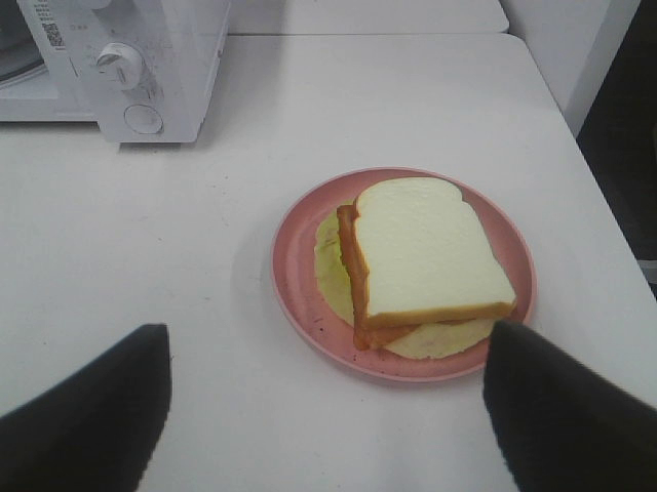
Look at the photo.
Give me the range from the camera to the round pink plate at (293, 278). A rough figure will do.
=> about 0.42 meters
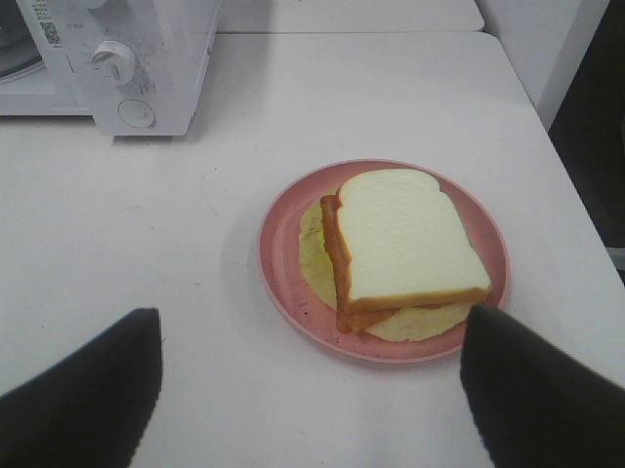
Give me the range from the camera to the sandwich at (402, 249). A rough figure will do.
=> about 0.38 meters
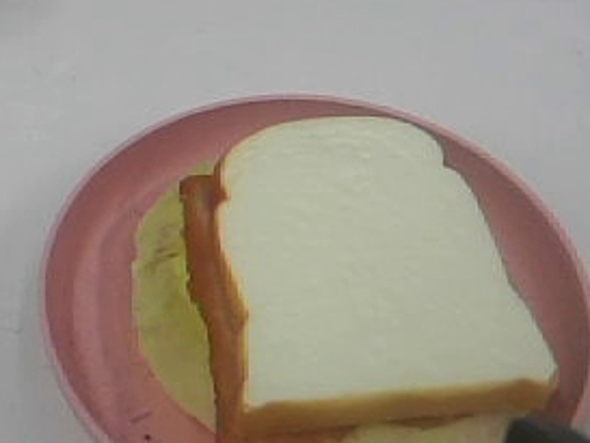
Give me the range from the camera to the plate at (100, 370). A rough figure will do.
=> about 0.40 meters
